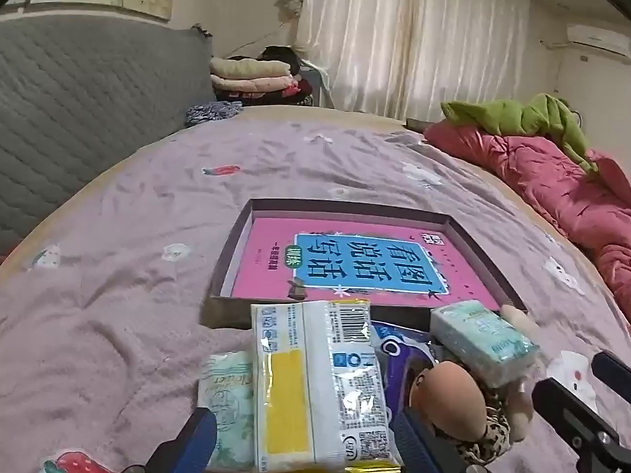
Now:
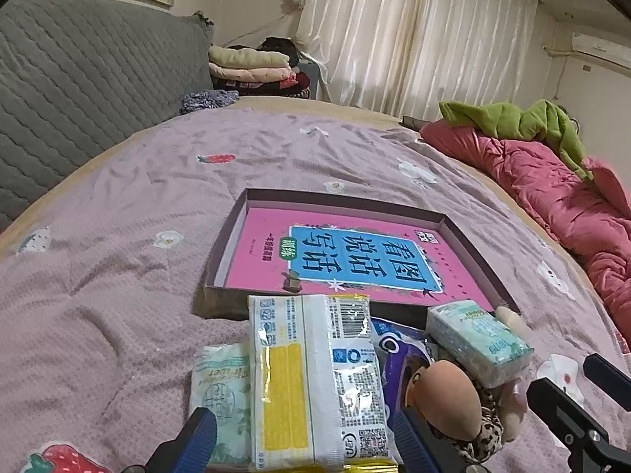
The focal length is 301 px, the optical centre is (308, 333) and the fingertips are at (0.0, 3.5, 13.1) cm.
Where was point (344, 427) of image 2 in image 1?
[344, 430]
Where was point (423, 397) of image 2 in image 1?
[426, 398]
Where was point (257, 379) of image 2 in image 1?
[260, 385]
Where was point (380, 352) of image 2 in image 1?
[381, 355]
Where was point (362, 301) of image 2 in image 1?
[363, 306]
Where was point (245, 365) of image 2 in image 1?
[249, 372]
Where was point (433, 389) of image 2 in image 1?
[436, 390]
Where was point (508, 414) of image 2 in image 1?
[515, 413]
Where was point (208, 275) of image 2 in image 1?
[215, 286]
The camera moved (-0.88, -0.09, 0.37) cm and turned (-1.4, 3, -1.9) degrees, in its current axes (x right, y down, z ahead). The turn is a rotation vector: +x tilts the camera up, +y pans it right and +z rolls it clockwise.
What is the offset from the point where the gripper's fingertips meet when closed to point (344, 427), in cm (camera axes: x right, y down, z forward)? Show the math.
Match in image 1: (344, 430)
Lens distortion: small
With the camera's turn undone = (344, 430) rotated by (1.4, -3, 1.9) degrees = (325, 422)
Disparity in x = 325 - 344 = -19 px
Pixels from centre = 325 - 308 = 17 px
Depth = (focal length * move right - pixels from centre * move ahead) / disparity = (301 * (-0.88) - 17 * 0.37) / (-19) = (-264.88 - 6.29) / (-19) = -271.17 / (-19) = 14.3 cm
Right of the camera ~ 1.8 cm
Down from the camera ~ 4.7 cm
Offset = (right, down, depth) - fingertips = (1.8, 4.7, 14.3) - (0.0, 3.5, 13.1) = (1.8, 1.2, 1.2) cm
Between the fingers? maybe
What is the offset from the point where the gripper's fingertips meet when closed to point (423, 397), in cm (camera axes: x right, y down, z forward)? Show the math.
Match in image 1: (426, 398)
Lens distortion: small
With the camera's turn undone = (426, 398) rotated by (1.4, -3, 1.9) degrees = (406, 393)
Disparity in x = 406 - 423 = -17 px
Pixels from centre = 406 - 308 = 98 px
Depth = (focal length * move right - pixels from centre * move ahead) / disparity = (301 * (-0.88) - 98 * 0.37) / (-17) = (-264.88 - 36.26) / (-17) = -301.14 / (-17) = 17.7 cm
Right of the camera ~ 7.2 cm
Down from the camera ~ 4.0 cm
Offset = (right, down, depth) - fingertips = (7.2, 4.0, 17.7) - (0.0, 3.5, 13.1) = (7.2, 0.5, 4.6) cm
Between the fingers? no
